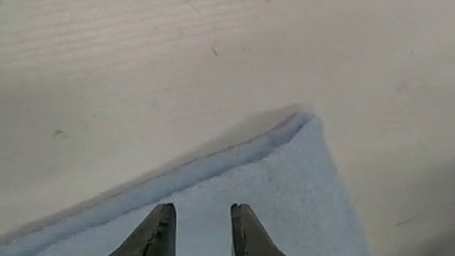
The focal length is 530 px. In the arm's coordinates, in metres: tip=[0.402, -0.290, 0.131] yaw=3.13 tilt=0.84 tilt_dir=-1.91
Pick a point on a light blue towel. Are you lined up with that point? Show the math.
Light blue towel: at (283, 173)
Going straight down, the gripper lands at: (133, 158)
Gap right in the picture: about 0.081 m
Gap up in the picture: about -0.011 m
Picture right, in the arm's axes = (cos(yaw), sin(yaw)) = (cos(3.13), sin(3.13)) = (-1.000, 0.012)
Picture up, in the arm's axes = (-sin(yaw), cos(yaw)) = (-0.012, -1.000)
Move = gap right * picture right + gap up * picture up = 0.081 * (-1.000, 0.012) + (-0.011) * (-0.012, -1.000) = (-0.081, 0.012) m
Goal = tip + move = (0.402, -0.290) + (-0.081, 0.012) = (0.321, -0.278) m
Distance to move = sqrt((-0.081)^2 + 0.012^2) = 0.082 m
Lined up (within 0.02 m)? 0.082 >= 0.02, so no
